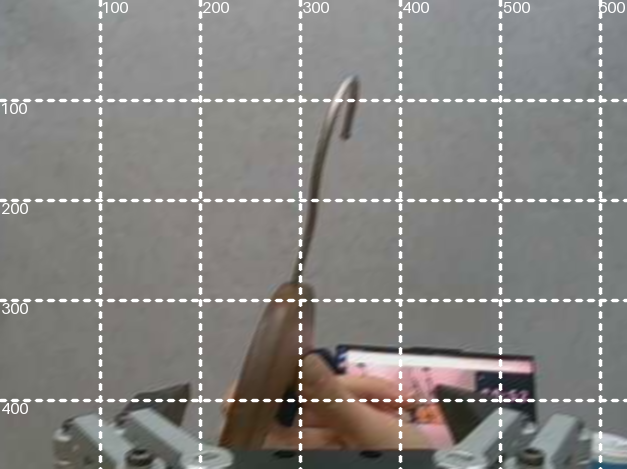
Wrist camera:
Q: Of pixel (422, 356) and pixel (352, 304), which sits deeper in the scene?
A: Pixel (352, 304).
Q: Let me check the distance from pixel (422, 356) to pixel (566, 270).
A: 40.1 cm.
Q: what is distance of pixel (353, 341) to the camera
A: 118.0 cm.
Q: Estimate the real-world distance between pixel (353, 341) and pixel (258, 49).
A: 62.7 cm.
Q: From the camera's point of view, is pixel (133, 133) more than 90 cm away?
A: Yes.
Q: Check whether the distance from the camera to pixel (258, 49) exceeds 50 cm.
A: Yes.
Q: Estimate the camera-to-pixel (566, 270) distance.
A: 120.0 cm.
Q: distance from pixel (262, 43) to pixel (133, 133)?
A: 32.4 cm.
